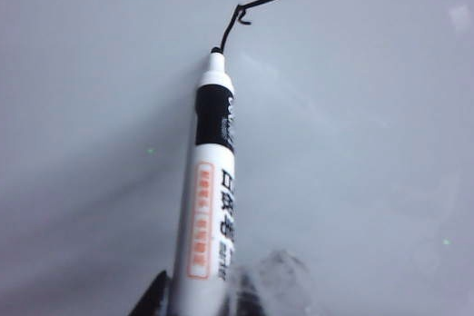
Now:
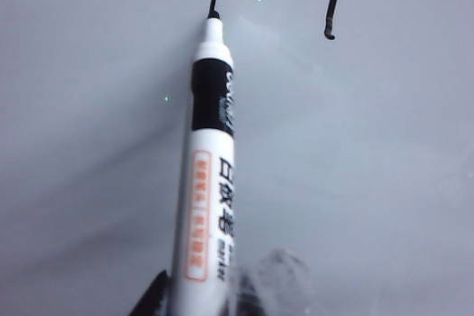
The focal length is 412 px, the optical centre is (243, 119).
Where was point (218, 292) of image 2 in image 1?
moved
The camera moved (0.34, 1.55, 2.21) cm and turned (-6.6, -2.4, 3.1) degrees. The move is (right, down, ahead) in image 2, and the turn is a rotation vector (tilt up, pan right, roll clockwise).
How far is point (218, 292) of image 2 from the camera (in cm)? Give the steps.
In image 1: it moved, so can't triangulate
Depth by eye ~ 8.0 cm
